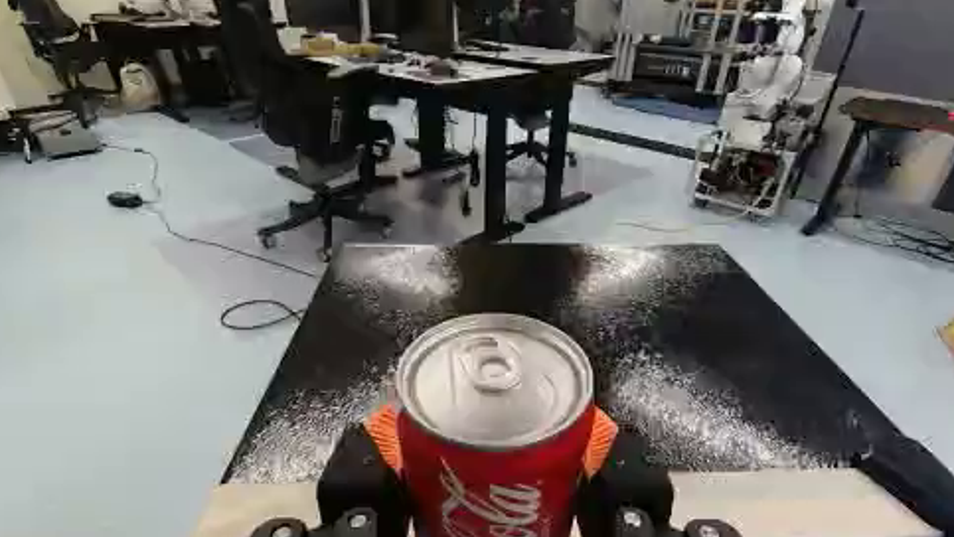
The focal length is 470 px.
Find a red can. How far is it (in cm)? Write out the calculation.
Pixel: (494, 383)
Edge pixels: (403, 476), (580, 470)
Size in pixels = sqrt((580 - 403)^2 + (476 - 470)^2) = 177 px
True size ≈ 5.1 cm
Depth = focal length * true size / size in pixels = 470 * 5.1 / 177 = 13.5 cm
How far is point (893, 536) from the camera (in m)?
0.271
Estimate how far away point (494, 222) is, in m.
2.379
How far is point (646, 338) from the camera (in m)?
0.421
